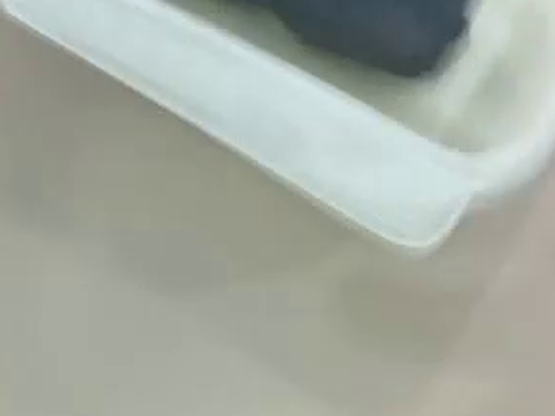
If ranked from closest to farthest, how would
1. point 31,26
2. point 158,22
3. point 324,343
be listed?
point 158,22
point 324,343
point 31,26

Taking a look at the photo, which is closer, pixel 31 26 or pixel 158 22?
pixel 158 22

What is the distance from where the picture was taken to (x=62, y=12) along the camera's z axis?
0.941ft

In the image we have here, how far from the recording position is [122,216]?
1.147ft

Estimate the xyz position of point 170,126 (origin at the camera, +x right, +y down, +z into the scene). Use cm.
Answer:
(-5.4, -4.3, 35.6)

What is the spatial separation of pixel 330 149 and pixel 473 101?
4.61 inches

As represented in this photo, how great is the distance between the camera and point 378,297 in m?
0.34

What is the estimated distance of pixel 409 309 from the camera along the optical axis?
1.098ft

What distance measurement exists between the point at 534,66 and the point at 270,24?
0.452 feet

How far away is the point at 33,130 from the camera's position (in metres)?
0.36

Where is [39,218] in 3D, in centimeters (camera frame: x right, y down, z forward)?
(-12.4, 0.4, 35.3)

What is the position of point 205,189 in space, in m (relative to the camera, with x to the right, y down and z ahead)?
(-0.036, -0.009, 0.349)

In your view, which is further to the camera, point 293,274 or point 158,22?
point 293,274

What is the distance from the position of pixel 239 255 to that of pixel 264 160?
48mm

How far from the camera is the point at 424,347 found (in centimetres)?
33.1

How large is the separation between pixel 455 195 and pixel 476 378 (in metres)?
0.13

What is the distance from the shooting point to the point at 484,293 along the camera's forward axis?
0.33 m

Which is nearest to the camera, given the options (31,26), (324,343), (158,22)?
(158,22)

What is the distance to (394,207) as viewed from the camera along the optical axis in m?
0.29

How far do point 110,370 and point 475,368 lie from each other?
182mm

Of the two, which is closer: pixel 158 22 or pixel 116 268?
pixel 158 22

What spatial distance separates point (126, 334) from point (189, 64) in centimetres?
14.5

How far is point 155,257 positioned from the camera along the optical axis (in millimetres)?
345
